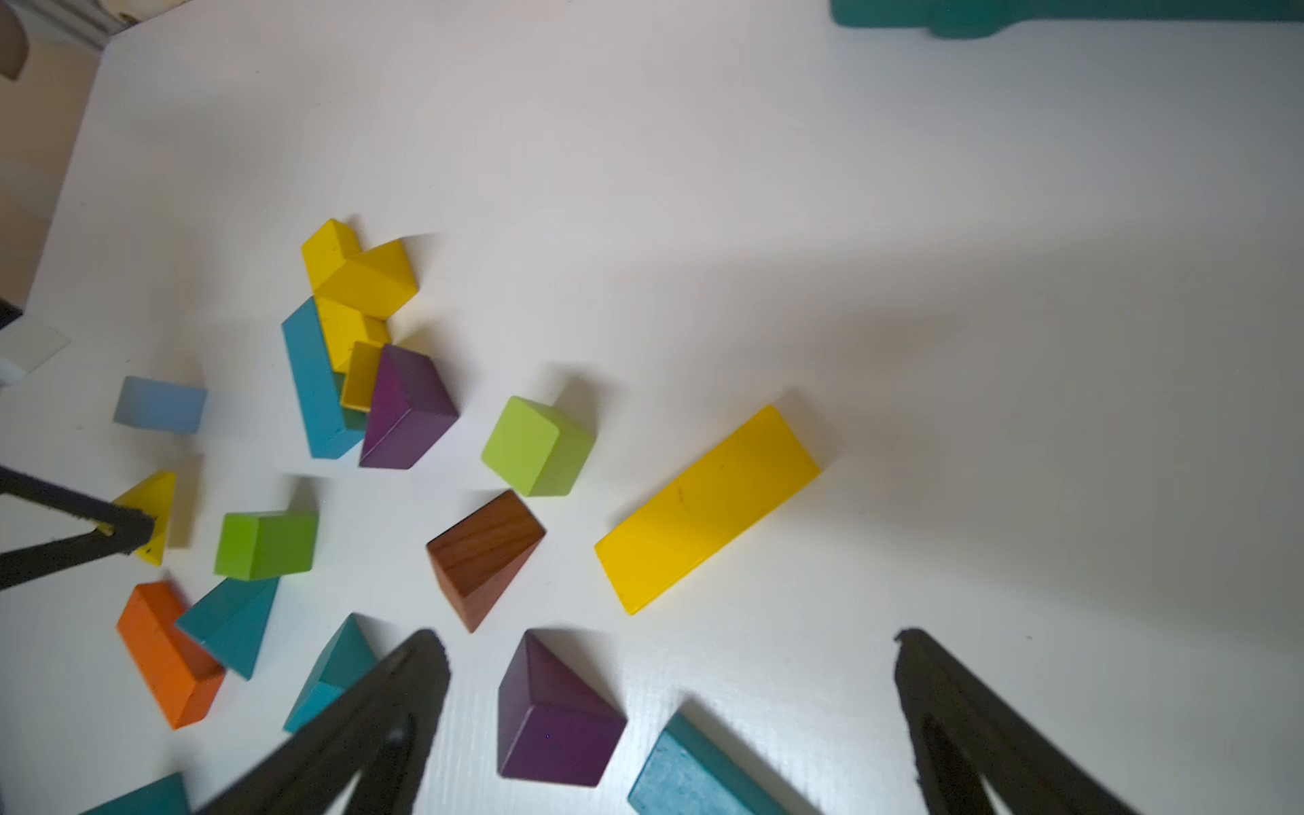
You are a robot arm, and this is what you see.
* **the lime-green cube at (x=536, y=451) z distance from camera:** 0.186 m
* **real length of the yellow bar at (x=758, y=468):** 0.089 m
